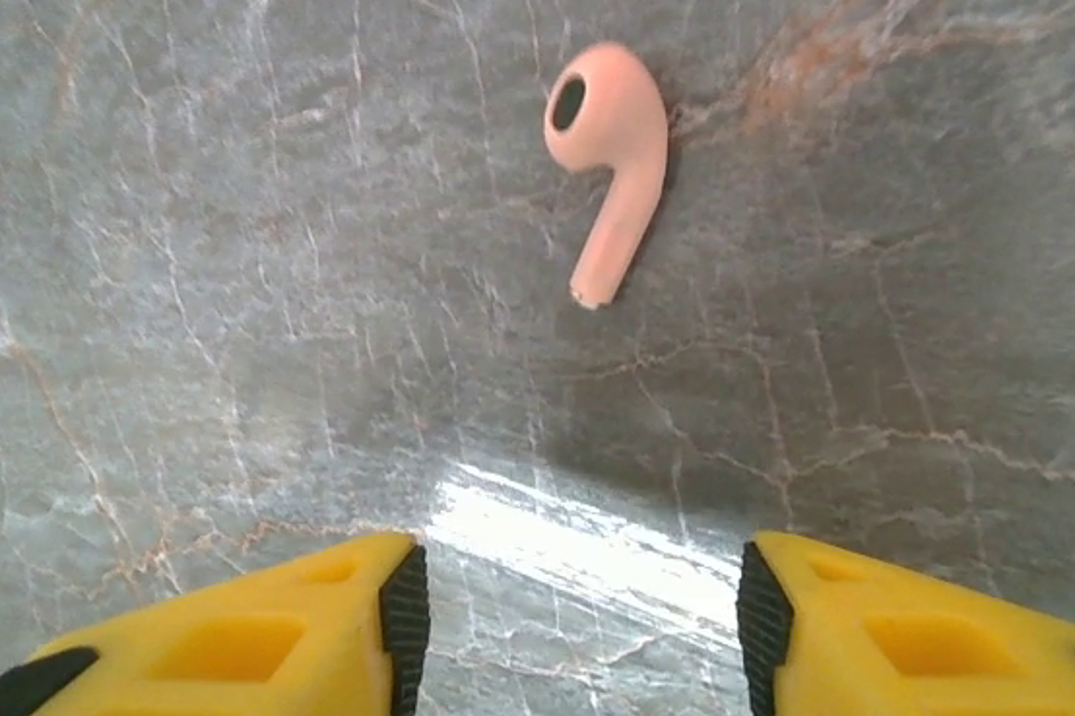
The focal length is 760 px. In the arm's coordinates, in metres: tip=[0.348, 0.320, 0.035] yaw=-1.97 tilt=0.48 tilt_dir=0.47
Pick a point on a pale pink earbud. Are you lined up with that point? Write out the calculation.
Pale pink earbud: pixel (604, 107)
Where the gripper would land: (623, 513)
Error right in the picture ≈ -0.001 m
Error up in the picture ≈ 0.056 m
Picture right, in the arm's axes = (cos(yaw), sin(yaw)) = (cos(-1.97), sin(-1.97)) = (-0.389, -0.921)
Picture up, in the arm's axes = (-sin(yaw), cos(yaw)) = (0.921, -0.389)
Move = error right × picture right + error up × picture up = -0.001 × (-0.389, -0.921) + 0.056 × (0.921, -0.389) = (0.052, -0.021) m
New position = tip + move = (0.348, 0.320) + (0.052, -0.021) = (0.400, 0.299) m
Distance to move = √(0.052² + (-0.021)²) = 0.056 m
Lined up (within 0.02 m)? 0.056 ≥ 0.02, so no
